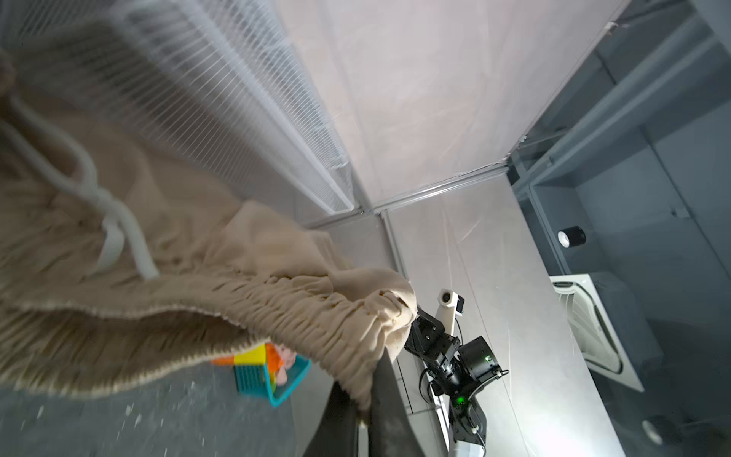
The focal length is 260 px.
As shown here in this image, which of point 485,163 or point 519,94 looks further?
point 485,163

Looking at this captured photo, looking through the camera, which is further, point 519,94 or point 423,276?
point 423,276

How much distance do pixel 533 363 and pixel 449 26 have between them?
35.79 inches

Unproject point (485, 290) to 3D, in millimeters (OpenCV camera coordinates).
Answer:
(412, 229, 872)

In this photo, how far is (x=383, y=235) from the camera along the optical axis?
976 mm

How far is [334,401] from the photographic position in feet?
0.23

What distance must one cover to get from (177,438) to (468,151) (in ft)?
2.96

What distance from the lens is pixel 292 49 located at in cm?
31.8

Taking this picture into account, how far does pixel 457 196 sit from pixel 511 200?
0.19 m

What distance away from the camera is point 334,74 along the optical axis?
1.230 feet

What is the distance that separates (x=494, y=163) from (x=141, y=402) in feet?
3.52

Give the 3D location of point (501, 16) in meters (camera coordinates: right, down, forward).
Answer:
(0.194, -0.265, 0.359)

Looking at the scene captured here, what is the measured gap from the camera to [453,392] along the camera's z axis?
1.620 feet

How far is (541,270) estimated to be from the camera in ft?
2.80

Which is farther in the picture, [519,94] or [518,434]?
[518,434]

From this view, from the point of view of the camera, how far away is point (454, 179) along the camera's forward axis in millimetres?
938

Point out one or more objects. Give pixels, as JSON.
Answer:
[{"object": "gathered waistband", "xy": [301, 312]}]

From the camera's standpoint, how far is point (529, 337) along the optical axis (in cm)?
81.9
